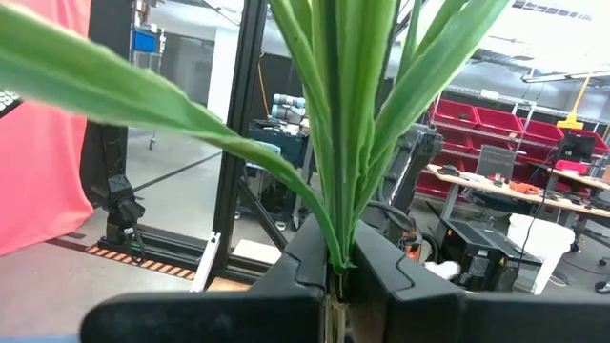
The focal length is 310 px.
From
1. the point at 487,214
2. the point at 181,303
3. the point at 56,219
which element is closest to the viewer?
the point at 181,303

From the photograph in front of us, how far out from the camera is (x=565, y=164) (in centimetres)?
351.5

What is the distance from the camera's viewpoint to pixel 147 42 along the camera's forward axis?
3.632m

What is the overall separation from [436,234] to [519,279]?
0.606 metres

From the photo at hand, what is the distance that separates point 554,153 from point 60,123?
4.882 m

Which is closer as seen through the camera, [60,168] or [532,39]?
[60,168]

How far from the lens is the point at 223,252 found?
2.178ft

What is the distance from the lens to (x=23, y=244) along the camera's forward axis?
73.43 inches

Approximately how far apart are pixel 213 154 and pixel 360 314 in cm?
479.5

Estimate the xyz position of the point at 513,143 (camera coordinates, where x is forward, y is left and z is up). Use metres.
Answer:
(3.676, -2.482, 0.357)

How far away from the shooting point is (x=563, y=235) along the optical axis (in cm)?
228.5

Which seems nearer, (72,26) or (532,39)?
(72,26)

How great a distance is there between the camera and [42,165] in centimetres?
188.5

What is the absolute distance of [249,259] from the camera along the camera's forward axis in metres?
0.732

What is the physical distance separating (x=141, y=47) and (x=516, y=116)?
461.8 centimetres

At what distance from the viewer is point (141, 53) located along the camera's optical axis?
12.135ft

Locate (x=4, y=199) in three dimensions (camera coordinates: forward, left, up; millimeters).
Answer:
(1729, 1715, -150)

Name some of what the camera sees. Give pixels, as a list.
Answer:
- spray [348, 105]
